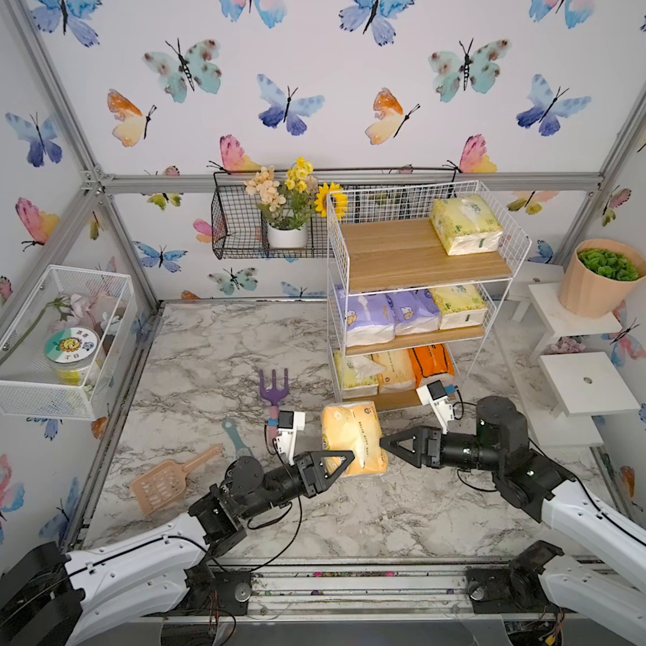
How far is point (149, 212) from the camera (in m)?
1.021
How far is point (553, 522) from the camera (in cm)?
55.1
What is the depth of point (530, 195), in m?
1.007
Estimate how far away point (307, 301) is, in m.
1.269
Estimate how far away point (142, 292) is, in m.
1.195
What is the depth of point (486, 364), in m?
1.094
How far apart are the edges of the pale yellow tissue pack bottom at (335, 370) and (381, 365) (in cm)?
11.4
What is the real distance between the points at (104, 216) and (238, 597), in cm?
90.5
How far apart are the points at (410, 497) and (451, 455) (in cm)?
25.4
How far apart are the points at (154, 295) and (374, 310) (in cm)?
76.2
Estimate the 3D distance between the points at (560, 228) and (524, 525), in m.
0.737
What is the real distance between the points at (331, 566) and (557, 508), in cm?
45.4
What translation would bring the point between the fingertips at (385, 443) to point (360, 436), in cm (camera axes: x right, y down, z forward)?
-4.7, -2.0, -2.8
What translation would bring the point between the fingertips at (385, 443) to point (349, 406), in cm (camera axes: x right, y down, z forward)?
-6.4, -6.6, -0.1
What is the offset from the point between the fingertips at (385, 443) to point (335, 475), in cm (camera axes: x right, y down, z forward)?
-9.1, 4.0, -5.0
